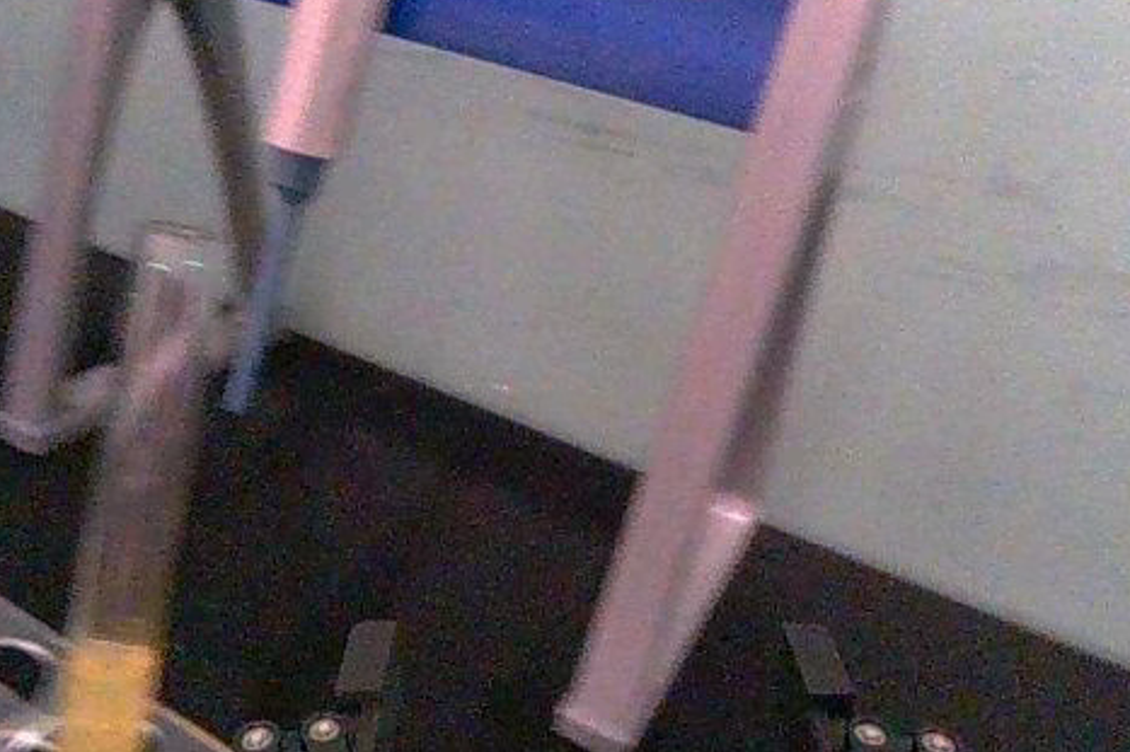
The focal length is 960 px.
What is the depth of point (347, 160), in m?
0.50
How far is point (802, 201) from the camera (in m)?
0.27
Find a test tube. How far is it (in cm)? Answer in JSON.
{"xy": [141, 494], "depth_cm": 20.3}
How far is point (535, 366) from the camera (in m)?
0.50
